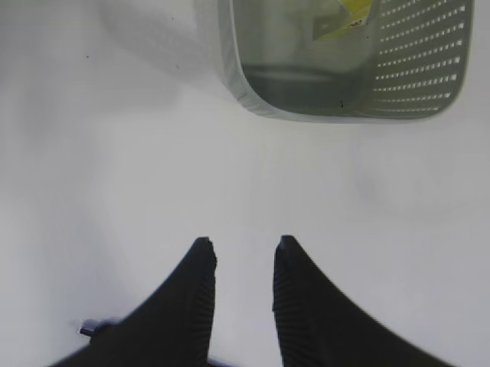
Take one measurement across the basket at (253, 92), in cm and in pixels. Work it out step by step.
True size ≈ 17.3 cm
Edges: (216, 61), (467, 61)
Apparent size = 467 - 216 = 251 px
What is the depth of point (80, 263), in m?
0.276
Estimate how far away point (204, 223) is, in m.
0.295
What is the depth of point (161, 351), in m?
0.062
